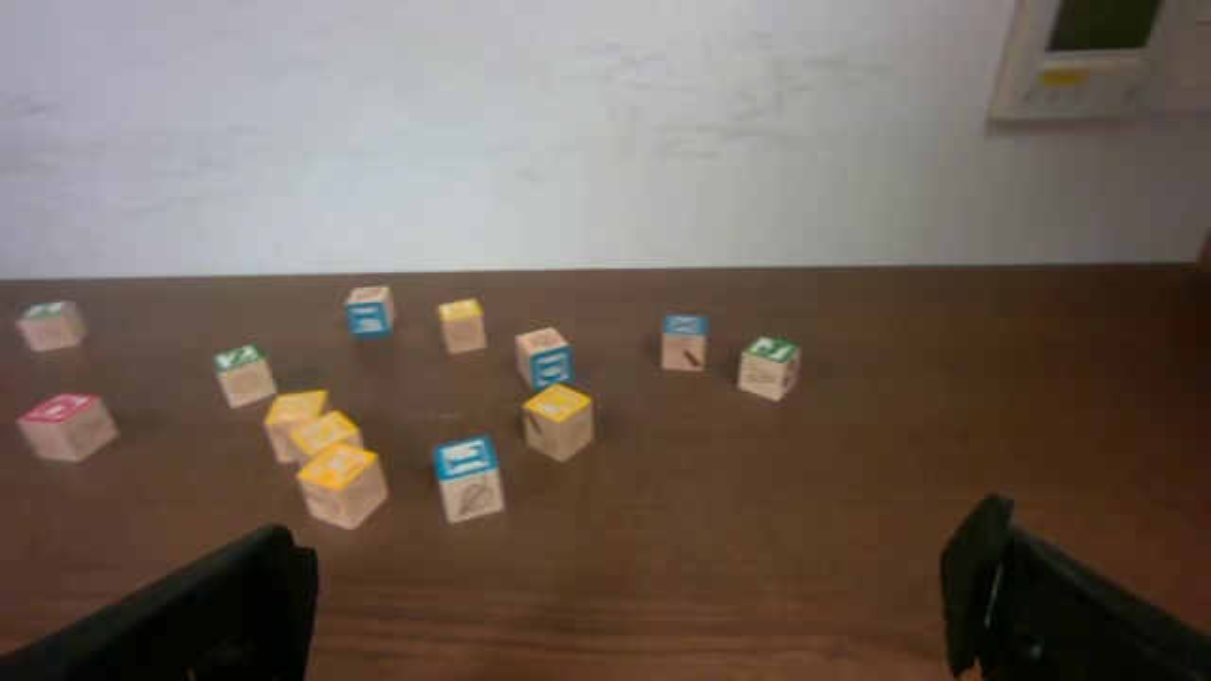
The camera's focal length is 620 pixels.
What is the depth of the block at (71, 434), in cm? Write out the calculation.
Physical span ≈ 4.5 cm
Edges: (53, 398), (83, 459)
Span in the image = √((83 - 53)² + (459 - 398)²) = 68 px
Depth = focal length · physical span / span in the image = 620 · 4.5 / 68 = 41.0 cm
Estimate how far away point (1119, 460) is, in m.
0.36
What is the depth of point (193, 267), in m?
0.65
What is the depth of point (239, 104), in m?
0.56
